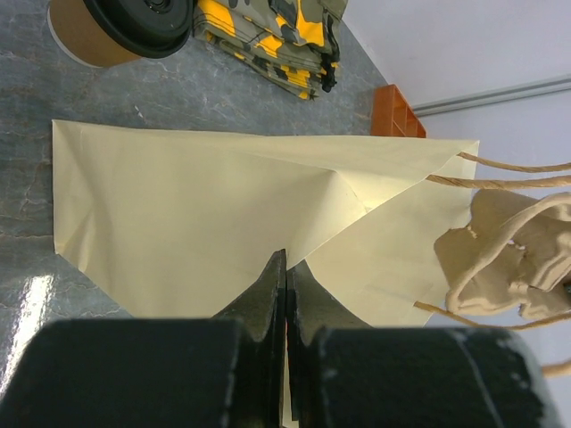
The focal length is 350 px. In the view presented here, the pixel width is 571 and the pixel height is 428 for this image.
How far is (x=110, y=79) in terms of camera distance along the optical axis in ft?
1.071

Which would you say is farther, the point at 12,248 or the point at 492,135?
the point at 492,135

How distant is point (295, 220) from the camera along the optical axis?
14.9 cm

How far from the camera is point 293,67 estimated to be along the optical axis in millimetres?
506

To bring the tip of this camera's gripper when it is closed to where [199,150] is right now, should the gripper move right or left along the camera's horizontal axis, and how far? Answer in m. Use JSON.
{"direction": "left", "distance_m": 0.047}

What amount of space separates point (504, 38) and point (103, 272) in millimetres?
845

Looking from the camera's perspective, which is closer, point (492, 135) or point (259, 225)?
point (259, 225)

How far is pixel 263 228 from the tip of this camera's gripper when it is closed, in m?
0.019

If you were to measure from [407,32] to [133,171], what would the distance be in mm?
713

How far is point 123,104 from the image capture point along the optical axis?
33.6cm

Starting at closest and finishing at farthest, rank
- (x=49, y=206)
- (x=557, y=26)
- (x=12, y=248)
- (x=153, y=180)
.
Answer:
(x=153, y=180)
(x=12, y=248)
(x=49, y=206)
(x=557, y=26)

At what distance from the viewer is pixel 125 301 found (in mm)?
233

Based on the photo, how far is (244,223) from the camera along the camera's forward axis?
16.7 cm

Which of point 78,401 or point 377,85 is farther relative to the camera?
point 377,85

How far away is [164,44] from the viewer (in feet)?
0.873

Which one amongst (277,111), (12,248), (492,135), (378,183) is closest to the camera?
(378,183)

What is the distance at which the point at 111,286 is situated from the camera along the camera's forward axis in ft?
0.808

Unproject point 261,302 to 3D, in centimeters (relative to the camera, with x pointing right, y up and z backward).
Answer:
(-0.7, -2.2, -8.9)

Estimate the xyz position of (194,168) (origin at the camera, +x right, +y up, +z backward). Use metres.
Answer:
(-0.052, 0.025, -0.189)

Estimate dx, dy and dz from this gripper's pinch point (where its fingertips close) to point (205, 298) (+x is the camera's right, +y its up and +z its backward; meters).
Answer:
(-0.043, -0.025, -0.036)

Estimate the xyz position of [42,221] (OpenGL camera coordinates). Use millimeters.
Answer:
(-201, -5, -280)

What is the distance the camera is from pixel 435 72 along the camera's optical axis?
84.9cm

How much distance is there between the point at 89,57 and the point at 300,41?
0.995 feet

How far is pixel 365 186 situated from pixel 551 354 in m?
0.817

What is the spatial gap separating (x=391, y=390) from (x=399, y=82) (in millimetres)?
981

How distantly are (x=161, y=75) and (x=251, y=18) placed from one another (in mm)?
135

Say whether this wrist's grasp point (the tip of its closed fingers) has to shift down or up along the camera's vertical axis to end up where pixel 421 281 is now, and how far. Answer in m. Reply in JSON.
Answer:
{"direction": "down", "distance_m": 0.031}
